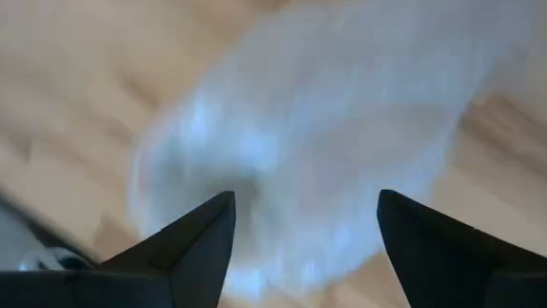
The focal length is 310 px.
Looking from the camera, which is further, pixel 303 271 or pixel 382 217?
pixel 303 271

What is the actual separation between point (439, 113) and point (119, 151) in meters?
0.270

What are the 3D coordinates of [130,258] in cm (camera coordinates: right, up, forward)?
(-2.8, -2.0, 6.0)

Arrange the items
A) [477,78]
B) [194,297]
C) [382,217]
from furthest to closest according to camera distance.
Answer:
[477,78]
[382,217]
[194,297]

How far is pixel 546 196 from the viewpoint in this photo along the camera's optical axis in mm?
218

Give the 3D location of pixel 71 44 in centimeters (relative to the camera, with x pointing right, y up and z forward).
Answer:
(-17.3, 9.4, 26.5)

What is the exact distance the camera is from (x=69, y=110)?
283mm

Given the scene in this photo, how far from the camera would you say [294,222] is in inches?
10.43

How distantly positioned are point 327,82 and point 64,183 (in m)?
0.272

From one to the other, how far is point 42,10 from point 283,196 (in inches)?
10.17

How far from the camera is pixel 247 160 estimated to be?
25.9cm

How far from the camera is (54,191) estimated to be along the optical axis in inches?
12.25

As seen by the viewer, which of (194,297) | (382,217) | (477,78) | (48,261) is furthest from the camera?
(48,261)

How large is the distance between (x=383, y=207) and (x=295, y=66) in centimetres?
15.6

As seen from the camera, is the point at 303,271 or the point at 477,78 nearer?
the point at 477,78

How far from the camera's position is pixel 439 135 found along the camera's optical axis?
223 millimetres

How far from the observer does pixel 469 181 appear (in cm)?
22.6

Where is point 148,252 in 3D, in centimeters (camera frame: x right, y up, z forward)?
(-2.5, -2.0, 6.2)

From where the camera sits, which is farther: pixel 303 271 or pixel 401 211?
pixel 303 271

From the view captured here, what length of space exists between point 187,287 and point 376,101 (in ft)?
0.651

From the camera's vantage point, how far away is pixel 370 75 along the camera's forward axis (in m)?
0.222

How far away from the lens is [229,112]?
0.252 m

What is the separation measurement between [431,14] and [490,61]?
0.051 metres
